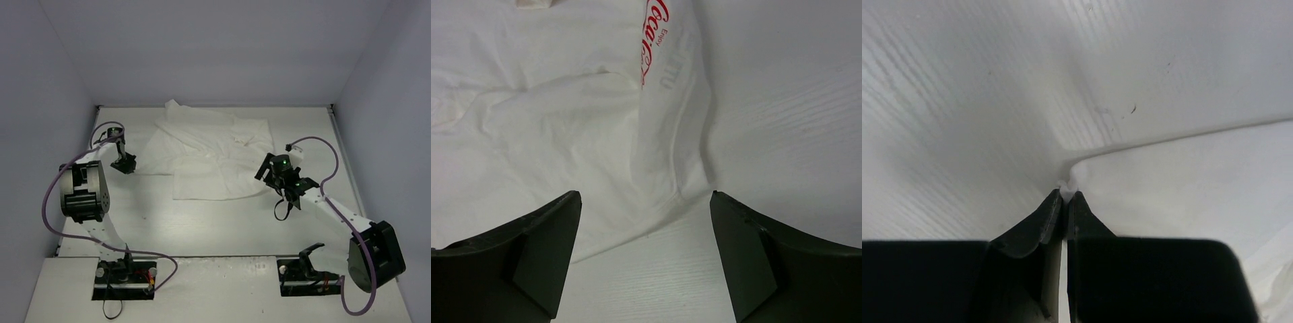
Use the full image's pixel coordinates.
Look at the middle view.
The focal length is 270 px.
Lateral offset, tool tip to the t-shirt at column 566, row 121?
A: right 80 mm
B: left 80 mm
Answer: B
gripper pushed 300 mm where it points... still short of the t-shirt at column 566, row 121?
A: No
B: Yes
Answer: A
